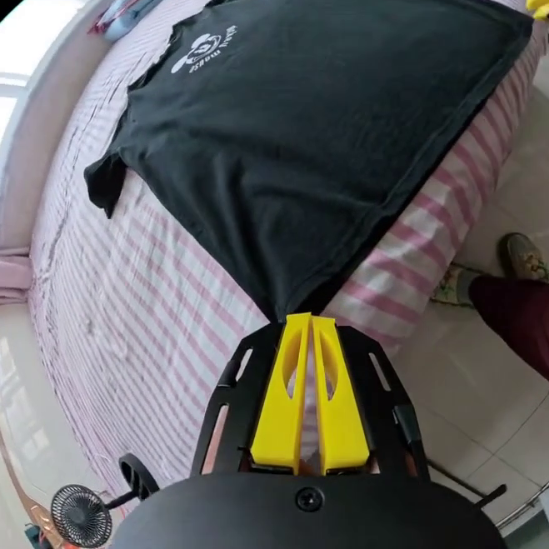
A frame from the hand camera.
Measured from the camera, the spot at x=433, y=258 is 217 mm away.
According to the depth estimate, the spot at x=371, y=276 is 224 mm from the camera.
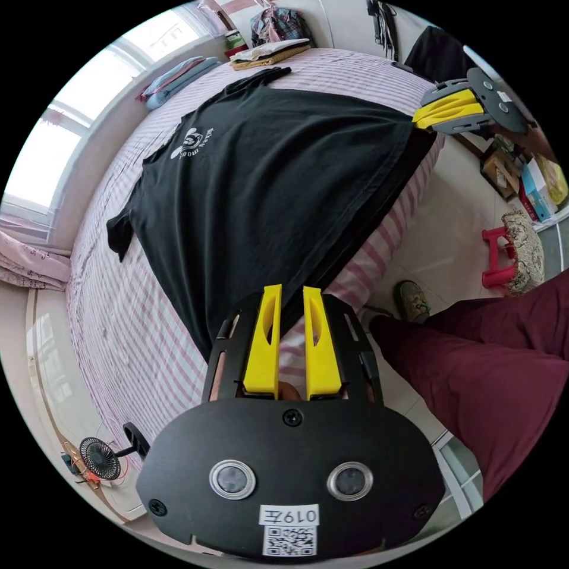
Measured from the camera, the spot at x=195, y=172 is 320 mm away.
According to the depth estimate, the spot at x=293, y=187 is 239 mm from the camera.
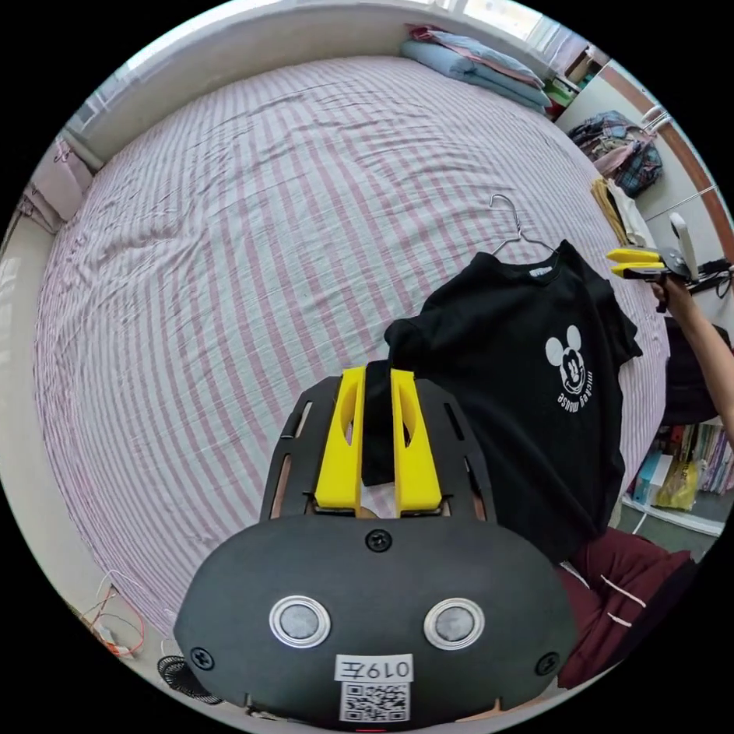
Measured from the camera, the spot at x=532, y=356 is 317 mm away.
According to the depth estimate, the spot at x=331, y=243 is 305 mm from the camera.
